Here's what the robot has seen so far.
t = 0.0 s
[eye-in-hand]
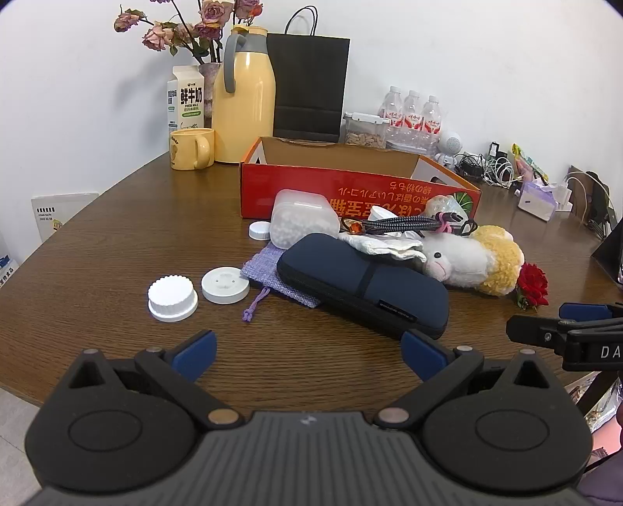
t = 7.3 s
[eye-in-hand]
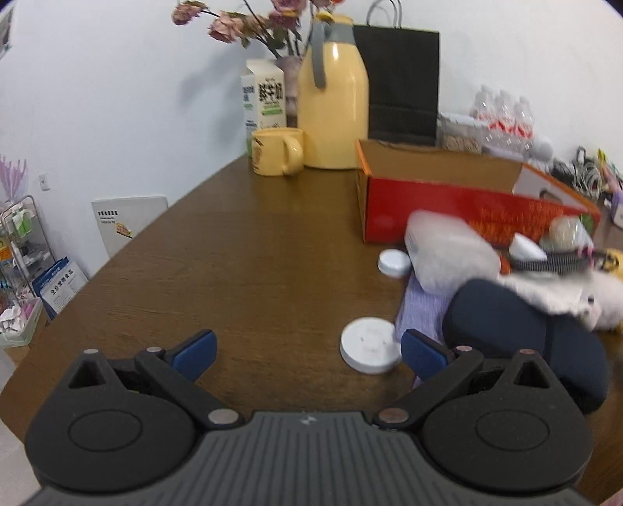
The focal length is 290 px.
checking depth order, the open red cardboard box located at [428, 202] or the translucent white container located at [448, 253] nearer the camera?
the translucent white container
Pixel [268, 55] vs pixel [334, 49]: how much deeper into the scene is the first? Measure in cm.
around 21.2 cm
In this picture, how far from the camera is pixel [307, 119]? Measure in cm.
around 50.0 cm
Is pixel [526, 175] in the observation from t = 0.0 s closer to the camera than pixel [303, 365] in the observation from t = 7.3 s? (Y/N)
N
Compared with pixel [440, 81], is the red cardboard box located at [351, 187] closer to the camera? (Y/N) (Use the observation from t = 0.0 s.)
Y
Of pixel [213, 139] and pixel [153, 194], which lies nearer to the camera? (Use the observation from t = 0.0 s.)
pixel [153, 194]
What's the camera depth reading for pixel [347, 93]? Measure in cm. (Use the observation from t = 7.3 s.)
around 46.3 cm
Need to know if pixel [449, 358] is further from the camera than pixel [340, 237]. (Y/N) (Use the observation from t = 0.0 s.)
N
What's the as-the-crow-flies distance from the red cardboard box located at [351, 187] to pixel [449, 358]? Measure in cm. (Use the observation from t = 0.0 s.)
around 27.8 cm
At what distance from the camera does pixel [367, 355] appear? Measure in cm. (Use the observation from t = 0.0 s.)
around 19.5 cm
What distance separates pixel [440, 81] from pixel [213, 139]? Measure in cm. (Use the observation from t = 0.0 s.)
around 70.0 cm
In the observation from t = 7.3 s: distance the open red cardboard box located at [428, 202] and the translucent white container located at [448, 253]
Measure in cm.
around 8.1 cm
